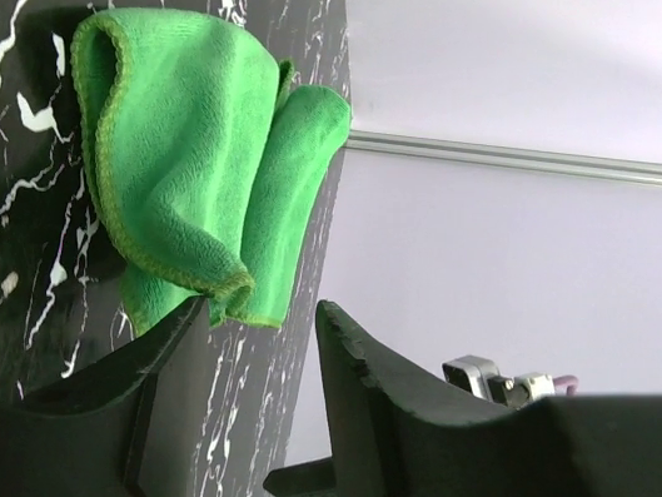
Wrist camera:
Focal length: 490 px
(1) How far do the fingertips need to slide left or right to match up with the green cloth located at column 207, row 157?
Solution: left by 22 mm
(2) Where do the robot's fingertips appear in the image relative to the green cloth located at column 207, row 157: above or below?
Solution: below
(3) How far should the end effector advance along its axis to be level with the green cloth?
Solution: 66 mm
